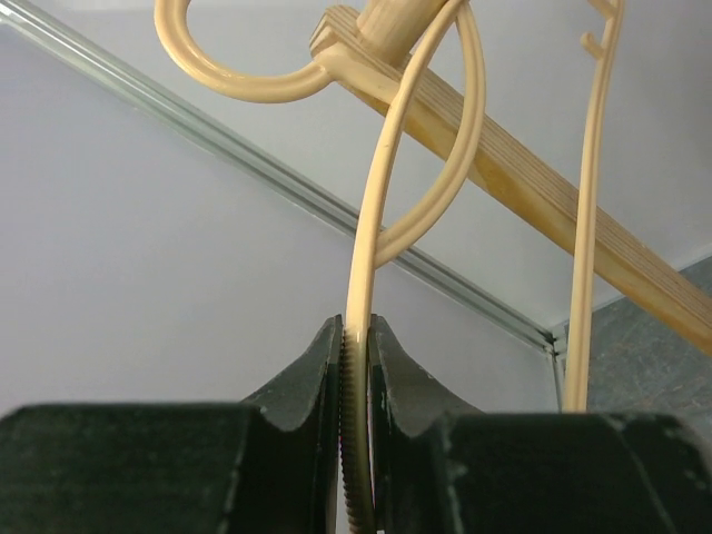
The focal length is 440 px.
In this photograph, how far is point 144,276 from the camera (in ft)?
1.545

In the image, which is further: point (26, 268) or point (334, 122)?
point (334, 122)

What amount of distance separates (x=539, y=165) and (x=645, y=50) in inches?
13.05

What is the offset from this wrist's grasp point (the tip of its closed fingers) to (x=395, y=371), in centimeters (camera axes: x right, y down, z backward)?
(0.9, 0.3, 5.6)

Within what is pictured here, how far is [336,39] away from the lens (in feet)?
0.625

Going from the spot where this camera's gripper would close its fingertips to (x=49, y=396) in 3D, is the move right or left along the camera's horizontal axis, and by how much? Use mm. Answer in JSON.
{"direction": "left", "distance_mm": 270}

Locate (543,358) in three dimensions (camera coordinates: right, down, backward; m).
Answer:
(0.331, 0.165, -0.794)

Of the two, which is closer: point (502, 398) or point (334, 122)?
point (334, 122)

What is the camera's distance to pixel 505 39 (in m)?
0.467

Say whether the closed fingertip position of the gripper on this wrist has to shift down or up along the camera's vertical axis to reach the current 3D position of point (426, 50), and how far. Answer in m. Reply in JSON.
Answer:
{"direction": "up", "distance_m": 0.101}

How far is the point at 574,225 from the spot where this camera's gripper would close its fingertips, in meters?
0.151

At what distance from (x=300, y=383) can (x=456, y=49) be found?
1.628 ft

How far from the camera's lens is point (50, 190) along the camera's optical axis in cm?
46.0

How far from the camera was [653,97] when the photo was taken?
0.482 meters

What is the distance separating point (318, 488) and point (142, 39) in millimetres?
616

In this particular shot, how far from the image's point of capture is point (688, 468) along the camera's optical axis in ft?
0.103

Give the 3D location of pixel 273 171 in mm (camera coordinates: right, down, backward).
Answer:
(-127, -138, -621)

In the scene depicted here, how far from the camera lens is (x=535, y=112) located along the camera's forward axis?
1.706 feet

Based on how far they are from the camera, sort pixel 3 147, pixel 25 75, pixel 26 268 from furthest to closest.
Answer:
pixel 25 75 → pixel 3 147 → pixel 26 268

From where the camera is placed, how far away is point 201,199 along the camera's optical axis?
558 mm

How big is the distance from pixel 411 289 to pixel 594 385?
1.023 ft

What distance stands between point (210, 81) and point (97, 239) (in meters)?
0.391

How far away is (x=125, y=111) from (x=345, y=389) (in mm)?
582

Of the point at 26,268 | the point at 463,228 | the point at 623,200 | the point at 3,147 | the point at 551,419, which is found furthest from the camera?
the point at 463,228

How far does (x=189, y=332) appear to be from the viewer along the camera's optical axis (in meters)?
0.469

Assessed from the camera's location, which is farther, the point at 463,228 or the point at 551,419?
the point at 463,228

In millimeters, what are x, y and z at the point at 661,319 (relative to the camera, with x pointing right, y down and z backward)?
(189, 32, -272)
